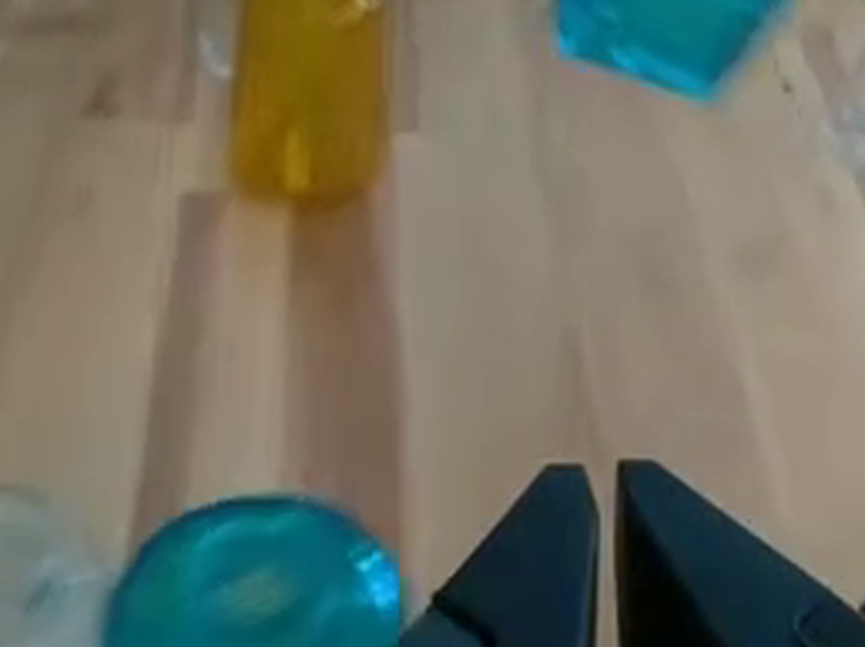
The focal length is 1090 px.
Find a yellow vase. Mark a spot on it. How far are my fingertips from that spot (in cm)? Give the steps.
Where the fingertips would meet: pixel (606, 508), depth ≈ 10.9 cm
Yellow vase: pixel (313, 55), depth ≈ 40.3 cm
Ahead = object depth - fingertip depth = 40.3 - 10.9 = 29.4 cm
Right of the fingertips ≈ -8.0 cm
Down from the fingertips ≈ -11.8 cm
Straight-line distance = √(ahead² + right² + down²) = √(29.4² + (-8.0)² + (-11.8)²) = 32.7 cm
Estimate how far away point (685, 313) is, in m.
0.446
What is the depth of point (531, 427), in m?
0.396
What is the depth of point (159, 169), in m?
0.447
